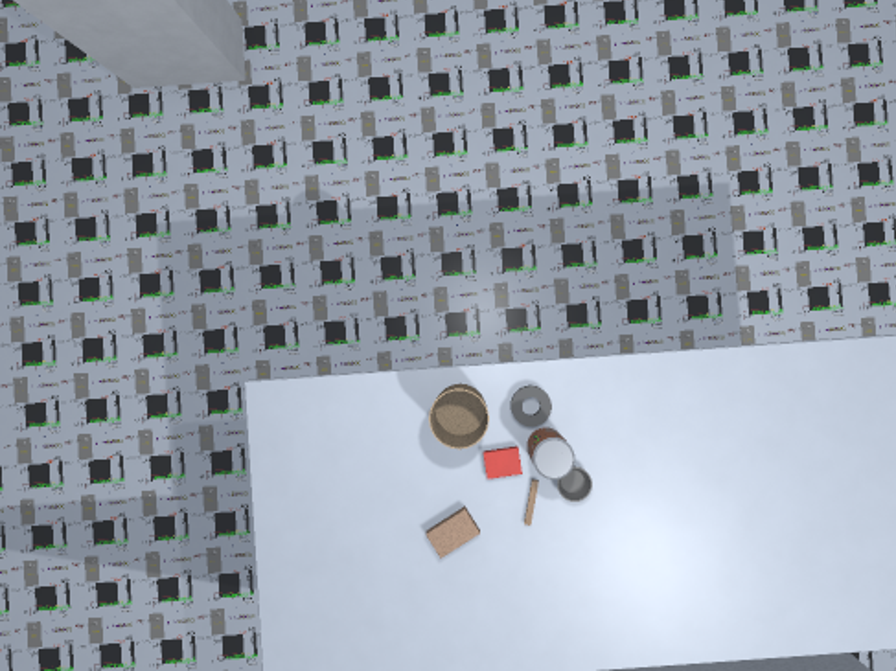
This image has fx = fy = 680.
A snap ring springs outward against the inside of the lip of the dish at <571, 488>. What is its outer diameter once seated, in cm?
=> 5.4
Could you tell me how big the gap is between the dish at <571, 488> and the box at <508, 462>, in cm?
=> 6.0
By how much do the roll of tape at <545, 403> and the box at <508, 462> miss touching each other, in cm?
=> 3.9
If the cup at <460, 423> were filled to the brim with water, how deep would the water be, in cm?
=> 12.3
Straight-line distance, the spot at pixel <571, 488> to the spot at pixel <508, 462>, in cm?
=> 12.0
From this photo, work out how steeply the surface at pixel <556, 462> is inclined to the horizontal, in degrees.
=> 0
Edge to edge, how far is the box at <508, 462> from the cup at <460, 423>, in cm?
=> 3.6
